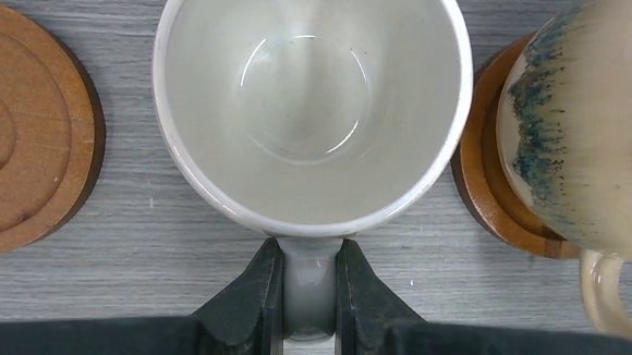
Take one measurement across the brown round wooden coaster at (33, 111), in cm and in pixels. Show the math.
True span ~ 9.2 cm
Edge pixels: (34, 23), (34, 241)
Span in the image = 241 - 23 = 218 px
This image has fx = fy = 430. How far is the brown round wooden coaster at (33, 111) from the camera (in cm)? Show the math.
Distance = focal length * true span / span in the image = 430 * 9.2 / 218 = 18.1 cm
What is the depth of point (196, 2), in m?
0.107
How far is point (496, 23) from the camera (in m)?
0.199
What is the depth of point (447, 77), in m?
0.114
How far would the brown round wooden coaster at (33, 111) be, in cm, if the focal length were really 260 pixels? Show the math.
Distance = focal length * true span / span in the image = 260 * 9.2 / 218 = 11.0 cm
